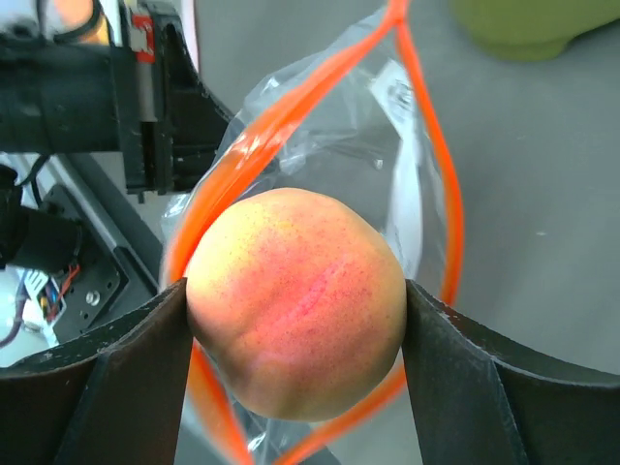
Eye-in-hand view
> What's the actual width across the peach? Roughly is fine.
about 6 centimetres
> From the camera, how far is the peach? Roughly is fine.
about 11 centimetres
